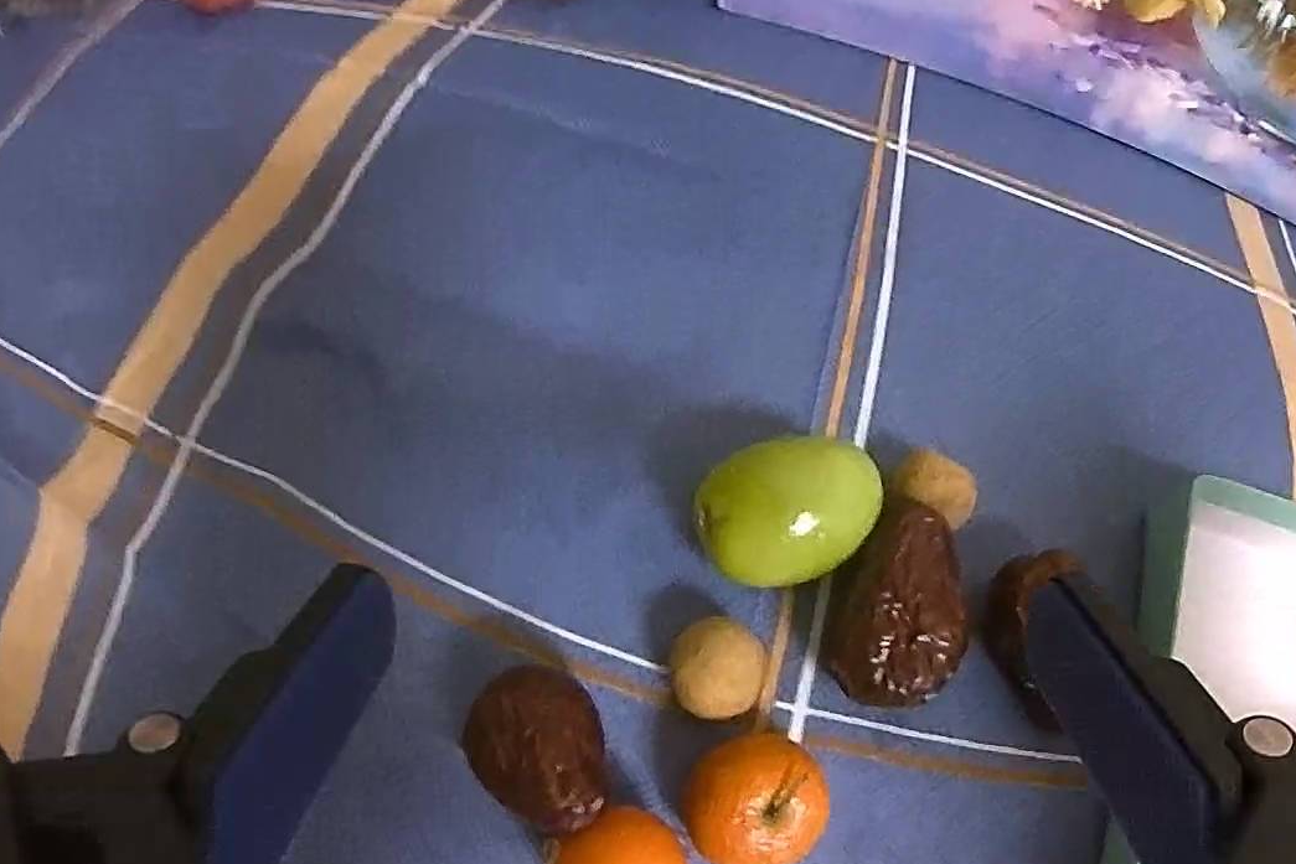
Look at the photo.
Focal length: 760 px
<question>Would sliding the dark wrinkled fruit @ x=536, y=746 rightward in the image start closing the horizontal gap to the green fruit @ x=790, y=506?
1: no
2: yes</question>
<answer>2</answer>
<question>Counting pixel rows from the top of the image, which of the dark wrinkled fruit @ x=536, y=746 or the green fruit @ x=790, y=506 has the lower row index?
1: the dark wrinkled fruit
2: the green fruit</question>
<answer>2</answer>
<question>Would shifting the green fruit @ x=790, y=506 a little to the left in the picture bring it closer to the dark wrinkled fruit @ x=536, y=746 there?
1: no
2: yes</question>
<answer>2</answer>
